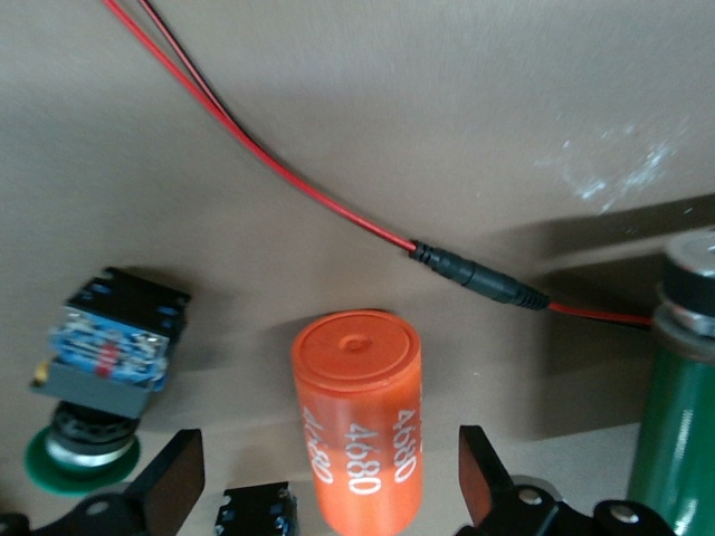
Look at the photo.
Relative move from jaws to the green-capped button? 7.9 cm left, 2.5 cm up, 1.5 cm back.
how far is the orange cylinder off the gripper centerline, left or right? 0.9 cm right.
Homework: in the wrist camera image, how far above or below the gripper axis is the orange cylinder? 1.7 cm up.
